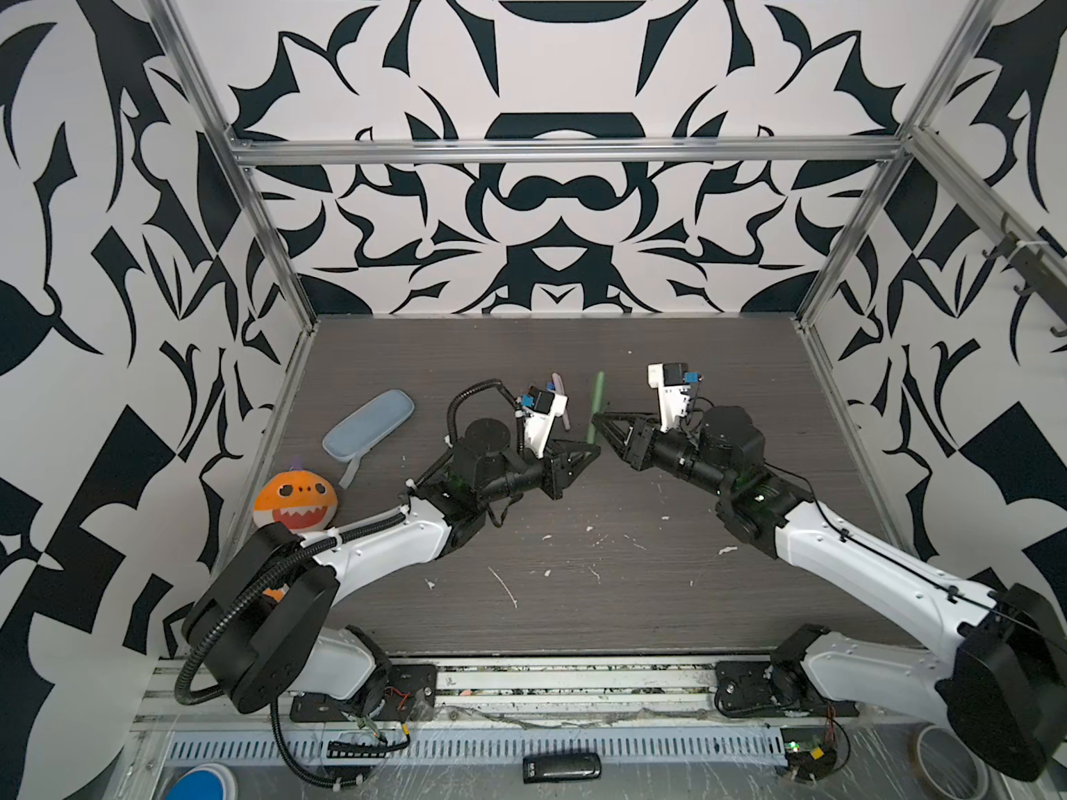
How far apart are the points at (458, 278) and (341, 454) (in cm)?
47.3
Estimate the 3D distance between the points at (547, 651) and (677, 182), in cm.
87.0
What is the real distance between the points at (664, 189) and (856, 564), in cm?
77.7
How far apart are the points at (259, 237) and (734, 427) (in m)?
1.00
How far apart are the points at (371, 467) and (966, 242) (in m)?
1.08
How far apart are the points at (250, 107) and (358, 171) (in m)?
0.20
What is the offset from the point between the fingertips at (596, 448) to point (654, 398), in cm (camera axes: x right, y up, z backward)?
6.7, 7.8, 8.6
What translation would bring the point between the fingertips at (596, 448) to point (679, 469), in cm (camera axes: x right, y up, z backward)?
9.5, -1.1, 10.5
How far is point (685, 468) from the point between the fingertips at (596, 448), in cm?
14.4
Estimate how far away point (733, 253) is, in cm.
117.5
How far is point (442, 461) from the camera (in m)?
0.67
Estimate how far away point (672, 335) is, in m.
1.25
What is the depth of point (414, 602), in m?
0.83
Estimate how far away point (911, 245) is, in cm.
95.0
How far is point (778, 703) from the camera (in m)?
0.73
